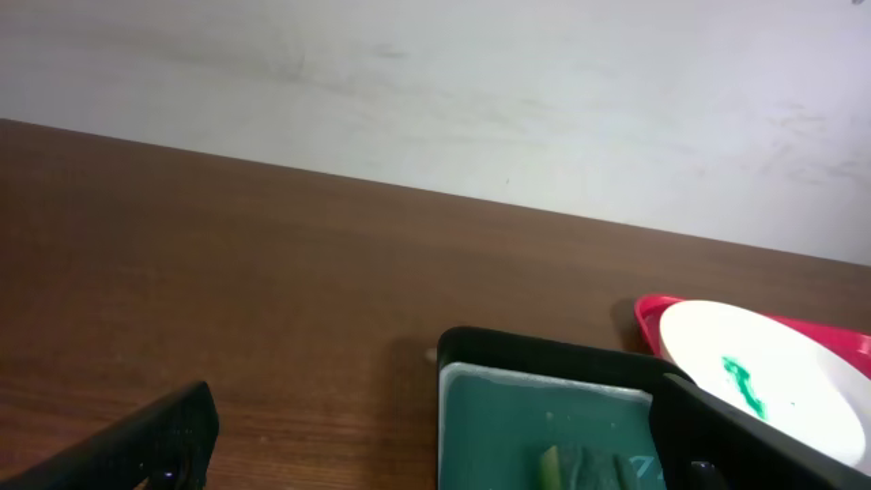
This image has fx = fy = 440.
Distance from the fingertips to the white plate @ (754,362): 44 centimeters.
